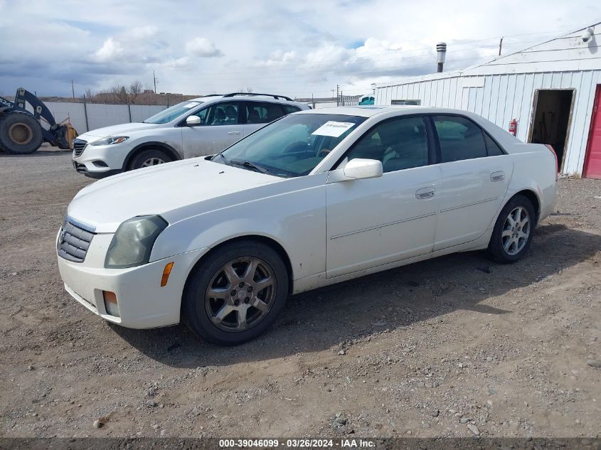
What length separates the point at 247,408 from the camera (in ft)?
9.06

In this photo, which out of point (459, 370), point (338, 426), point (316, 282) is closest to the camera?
point (338, 426)

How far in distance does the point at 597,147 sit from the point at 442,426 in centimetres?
1133

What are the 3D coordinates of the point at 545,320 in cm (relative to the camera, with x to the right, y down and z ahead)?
(197, 77, 381)

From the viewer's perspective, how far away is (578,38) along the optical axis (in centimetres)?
1113

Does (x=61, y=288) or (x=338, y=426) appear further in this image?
(x=61, y=288)

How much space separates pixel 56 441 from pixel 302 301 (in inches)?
86.6

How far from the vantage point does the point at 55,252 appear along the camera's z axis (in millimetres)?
5434

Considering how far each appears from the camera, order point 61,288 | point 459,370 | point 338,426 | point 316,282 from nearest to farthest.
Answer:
point 338,426, point 459,370, point 316,282, point 61,288

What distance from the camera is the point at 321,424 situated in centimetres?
262

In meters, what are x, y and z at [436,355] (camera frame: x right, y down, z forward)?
(0.95, 0.92, 3.32)

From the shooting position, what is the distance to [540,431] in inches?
101

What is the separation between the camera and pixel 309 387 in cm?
296

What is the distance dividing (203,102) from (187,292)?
6.54 m

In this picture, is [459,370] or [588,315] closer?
[459,370]

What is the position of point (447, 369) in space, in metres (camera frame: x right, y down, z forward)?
(0.97, 0.96, 3.15)

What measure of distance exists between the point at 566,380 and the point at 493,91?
38.8 feet

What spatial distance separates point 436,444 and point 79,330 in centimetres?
274

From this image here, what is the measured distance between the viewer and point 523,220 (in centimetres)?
505

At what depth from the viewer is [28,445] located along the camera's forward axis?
2473 mm

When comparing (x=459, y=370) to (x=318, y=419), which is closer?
(x=318, y=419)

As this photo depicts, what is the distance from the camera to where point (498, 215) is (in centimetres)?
479

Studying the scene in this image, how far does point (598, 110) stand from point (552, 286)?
29.0 ft
